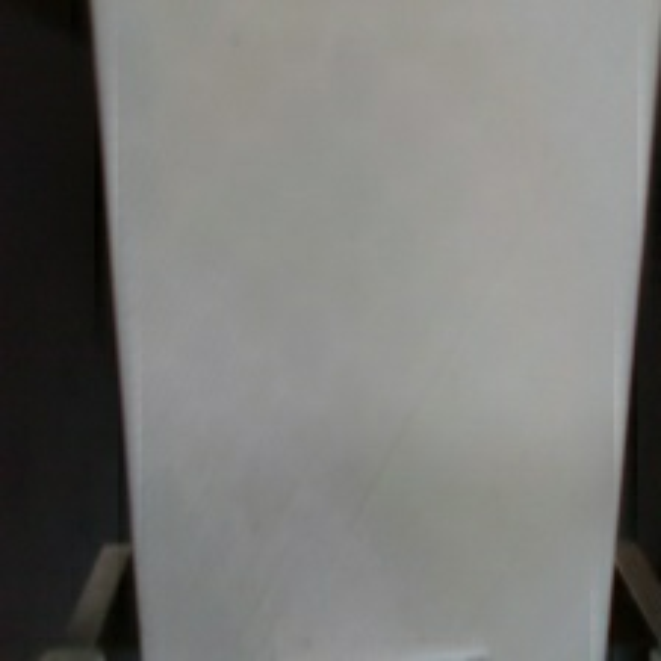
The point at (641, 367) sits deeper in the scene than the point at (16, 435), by 11.0 cm.
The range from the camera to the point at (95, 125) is 19.3 cm.
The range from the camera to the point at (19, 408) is 20.0 cm.
